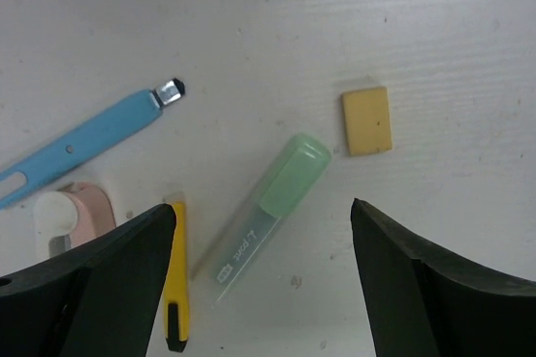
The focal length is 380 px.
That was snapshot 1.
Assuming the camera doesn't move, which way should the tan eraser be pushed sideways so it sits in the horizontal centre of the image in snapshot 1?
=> left
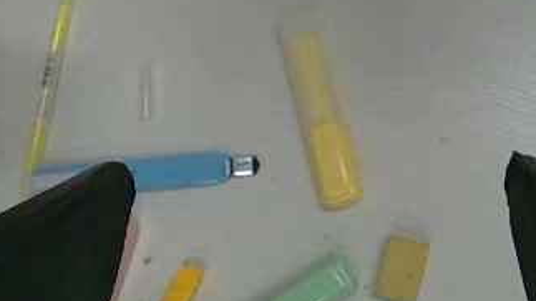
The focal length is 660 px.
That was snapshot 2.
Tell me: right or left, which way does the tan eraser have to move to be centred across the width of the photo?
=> left
